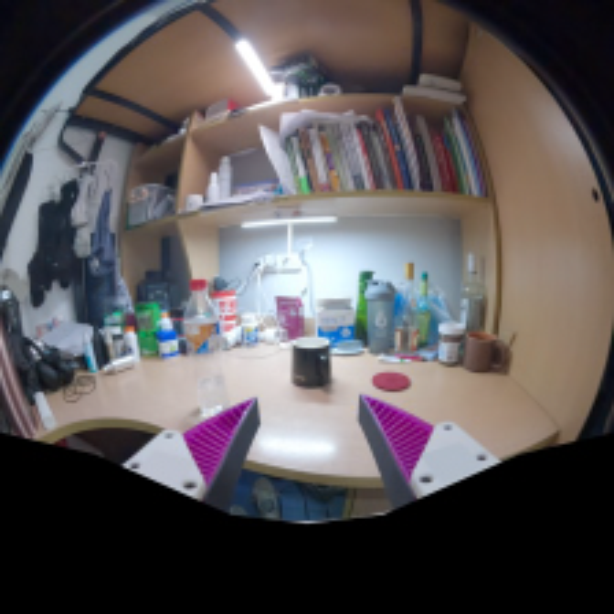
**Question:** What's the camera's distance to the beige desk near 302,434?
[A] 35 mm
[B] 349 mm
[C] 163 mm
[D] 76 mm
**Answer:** [B]

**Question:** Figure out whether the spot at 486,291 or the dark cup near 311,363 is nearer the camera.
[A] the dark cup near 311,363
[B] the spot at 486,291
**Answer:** [A]

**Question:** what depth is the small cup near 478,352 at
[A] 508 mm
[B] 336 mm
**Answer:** [A]

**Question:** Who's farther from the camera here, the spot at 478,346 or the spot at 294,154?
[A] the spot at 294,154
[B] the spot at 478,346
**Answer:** [A]

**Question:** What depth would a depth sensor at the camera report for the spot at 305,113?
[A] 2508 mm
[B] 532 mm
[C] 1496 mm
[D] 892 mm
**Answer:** [B]

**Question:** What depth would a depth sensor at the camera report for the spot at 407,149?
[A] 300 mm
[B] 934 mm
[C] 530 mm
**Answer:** [C]

